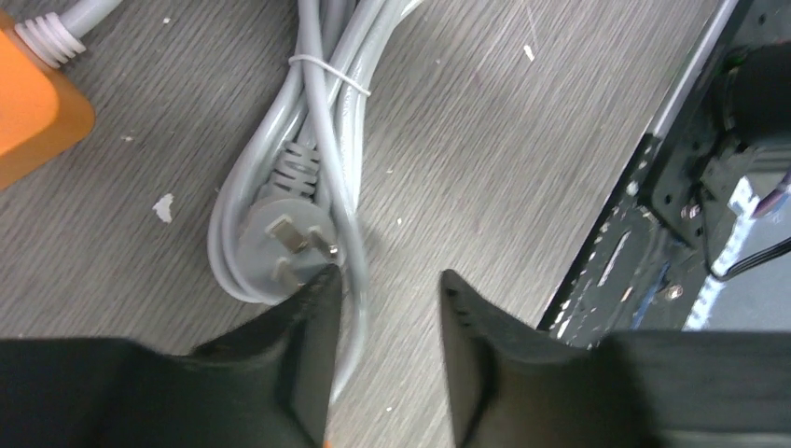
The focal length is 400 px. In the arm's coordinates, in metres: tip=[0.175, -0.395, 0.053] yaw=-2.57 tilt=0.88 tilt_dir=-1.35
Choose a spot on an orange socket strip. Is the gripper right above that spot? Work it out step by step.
Orange socket strip: pixel (33, 112)
Where the gripper would land: (374, 268)
Gap right in the image ≈ -0.104 m
Gap up in the image ≈ 0.051 m
Image right, in the arm's axes = (cos(yaw), sin(yaw)) = (cos(-2.57), sin(-2.57)) = (-0.841, -0.541)
Image up, in the arm's axes = (-sin(yaw), cos(yaw)) = (0.541, -0.841)
Move = gap right × image right + gap up × image up = -0.104 × (-0.841, -0.541) + 0.051 × (0.541, -0.841) = (0.115, 0.013) m
Goal = tip + move = (0.175, -0.395) + (0.115, 0.013) = (0.290, -0.382) m
Length of the move = √(0.115² + 0.013²) = 0.116 m
Lined up (within 0.02 m)? 0.116 ≥ 0.02, so no
